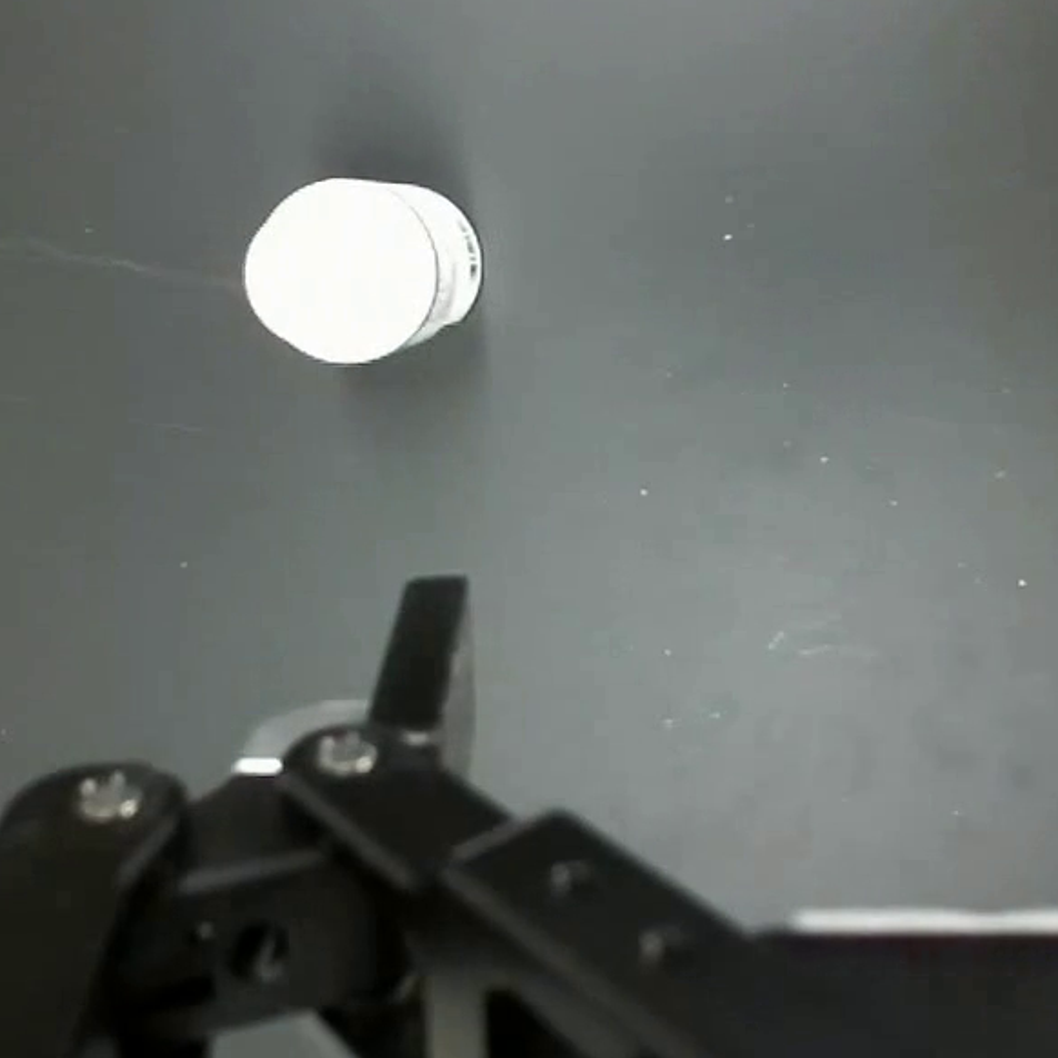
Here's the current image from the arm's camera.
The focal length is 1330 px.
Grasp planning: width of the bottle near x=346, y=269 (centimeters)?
Approximately 5.8 cm.
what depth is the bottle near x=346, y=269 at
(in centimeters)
Roughly 40.8 cm from the viewpoint.
